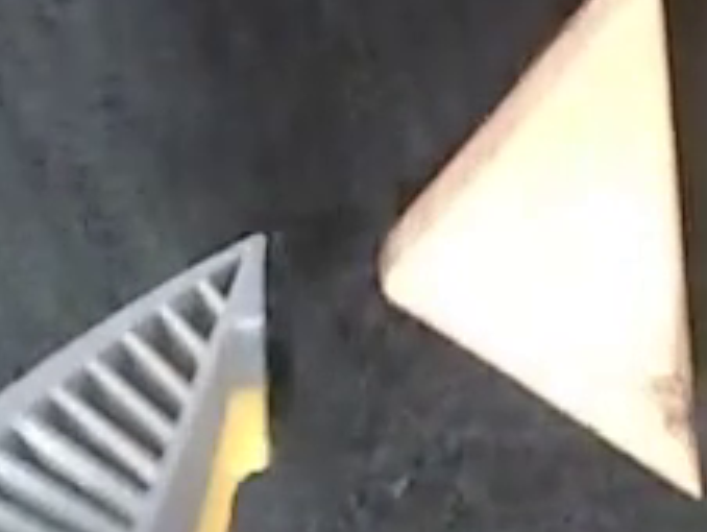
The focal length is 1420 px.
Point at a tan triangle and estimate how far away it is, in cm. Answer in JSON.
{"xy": [570, 226], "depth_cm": 11.7}
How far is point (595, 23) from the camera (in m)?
0.111
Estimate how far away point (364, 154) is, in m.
0.116
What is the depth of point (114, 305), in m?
0.122
